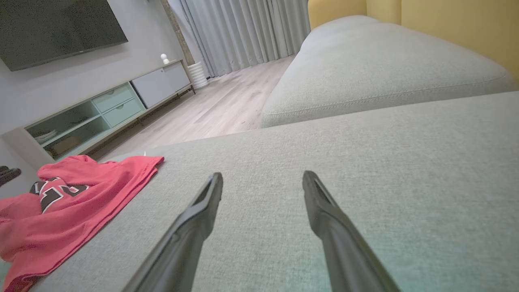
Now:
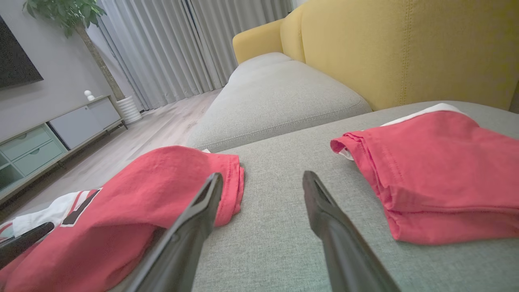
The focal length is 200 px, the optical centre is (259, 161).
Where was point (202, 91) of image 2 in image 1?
[267, 60]
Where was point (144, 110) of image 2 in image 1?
[210, 77]
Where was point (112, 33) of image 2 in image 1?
out of view
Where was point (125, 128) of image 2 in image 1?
[193, 93]
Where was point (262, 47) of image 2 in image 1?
[341, 9]
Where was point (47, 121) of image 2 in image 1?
[130, 80]
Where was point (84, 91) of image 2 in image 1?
[160, 54]
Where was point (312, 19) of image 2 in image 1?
out of view
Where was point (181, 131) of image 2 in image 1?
[245, 99]
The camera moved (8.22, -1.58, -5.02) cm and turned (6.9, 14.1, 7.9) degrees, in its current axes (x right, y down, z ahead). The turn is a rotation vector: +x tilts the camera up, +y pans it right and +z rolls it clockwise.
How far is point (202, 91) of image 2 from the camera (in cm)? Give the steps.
Match in image 1: (267, 60)
Lens distortion: small
Corrected for the turn = (267, 60) rotated by (-6.9, -14.1, -7.9) degrees = (206, 90)
Shift in x = 206 - 202 = 4 px, too small to triangulate
Estimated depth ~ 355.7 cm
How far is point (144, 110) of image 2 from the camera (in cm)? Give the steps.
Match in image 1: (210, 77)
Lens distortion: small
Corrected for the turn = (210, 77) rotated by (-6.9, -14.1, -7.9) degrees = (146, 108)
Shift in x = 146 - 144 = 2 px, too small to triangulate
Estimated depth ~ 368.2 cm
